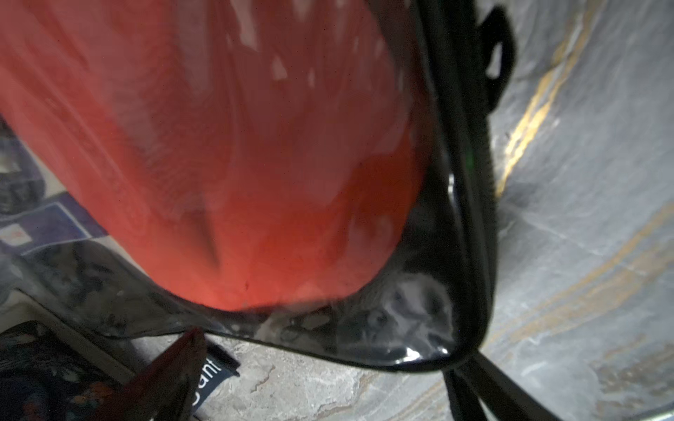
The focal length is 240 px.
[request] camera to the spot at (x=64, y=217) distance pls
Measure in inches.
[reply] 5.2 in
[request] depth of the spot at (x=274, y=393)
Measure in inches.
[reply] 8.0 in
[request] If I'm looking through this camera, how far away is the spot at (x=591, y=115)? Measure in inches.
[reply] 2.6 in
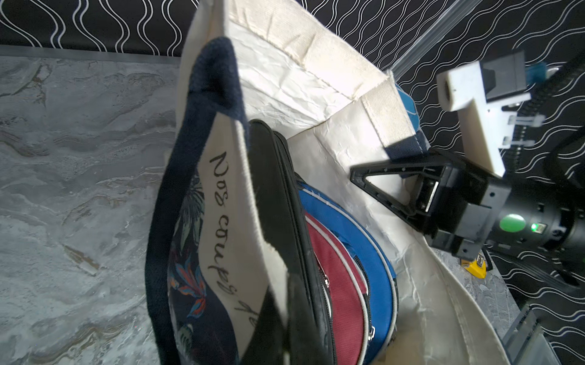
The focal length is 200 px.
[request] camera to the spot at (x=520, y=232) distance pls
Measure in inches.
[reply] 6.5 in
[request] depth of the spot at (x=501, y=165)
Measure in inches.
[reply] 6.8 in
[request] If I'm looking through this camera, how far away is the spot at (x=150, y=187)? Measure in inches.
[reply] 11.7 in
